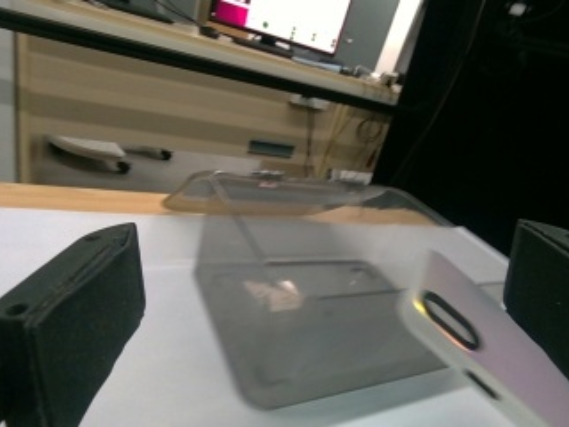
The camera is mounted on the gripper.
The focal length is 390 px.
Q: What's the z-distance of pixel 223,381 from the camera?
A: 0.9 feet
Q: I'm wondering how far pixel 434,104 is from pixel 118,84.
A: 3.7 feet
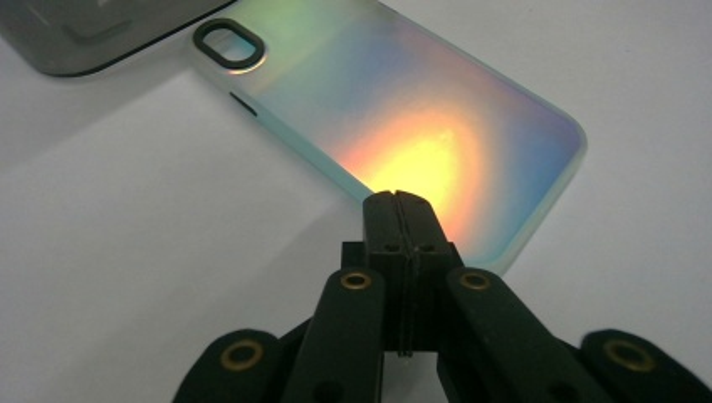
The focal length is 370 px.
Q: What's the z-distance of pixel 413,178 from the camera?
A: 0.4 feet
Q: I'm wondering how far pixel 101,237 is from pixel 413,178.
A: 0.3 feet
